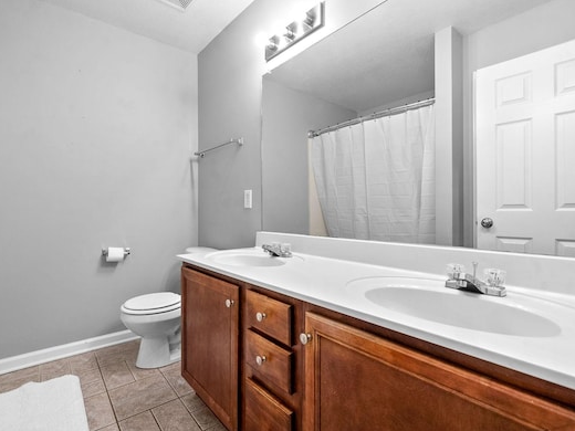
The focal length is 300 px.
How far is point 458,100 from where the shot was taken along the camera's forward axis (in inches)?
43.4

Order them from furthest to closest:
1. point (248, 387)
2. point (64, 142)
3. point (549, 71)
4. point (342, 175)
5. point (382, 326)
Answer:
point (64, 142) > point (342, 175) > point (248, 387) > point (549, 71) > point (382, 326)

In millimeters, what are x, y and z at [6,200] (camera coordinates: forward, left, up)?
(1746, 1764, 94)

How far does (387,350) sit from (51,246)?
7.18ft

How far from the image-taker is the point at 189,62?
2.53m

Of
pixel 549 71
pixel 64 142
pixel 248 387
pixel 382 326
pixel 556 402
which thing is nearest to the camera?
pixel 556 402

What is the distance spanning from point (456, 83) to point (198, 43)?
2.11m

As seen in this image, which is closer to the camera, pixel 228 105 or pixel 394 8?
pixel 394 8

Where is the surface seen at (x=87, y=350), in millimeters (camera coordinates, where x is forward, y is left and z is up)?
(2056, 1429, -964)

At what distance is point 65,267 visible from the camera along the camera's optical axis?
1.97 m

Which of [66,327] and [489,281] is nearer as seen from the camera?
[489,281]

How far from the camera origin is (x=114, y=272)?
2.17 m

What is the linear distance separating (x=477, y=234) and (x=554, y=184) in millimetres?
253

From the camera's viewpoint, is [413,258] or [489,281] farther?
[413,258]

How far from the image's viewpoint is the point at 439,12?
1.13 m

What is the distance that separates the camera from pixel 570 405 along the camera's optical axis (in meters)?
0.50

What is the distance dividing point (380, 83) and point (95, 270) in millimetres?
2188

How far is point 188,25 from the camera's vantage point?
2.18 metres

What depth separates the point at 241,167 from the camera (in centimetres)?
213

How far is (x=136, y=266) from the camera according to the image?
89.4 inches

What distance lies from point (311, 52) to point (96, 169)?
1686 millimetres

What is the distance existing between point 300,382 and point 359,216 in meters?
0.78

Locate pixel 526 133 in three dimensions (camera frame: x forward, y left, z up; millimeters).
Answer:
(950, -718, 250)
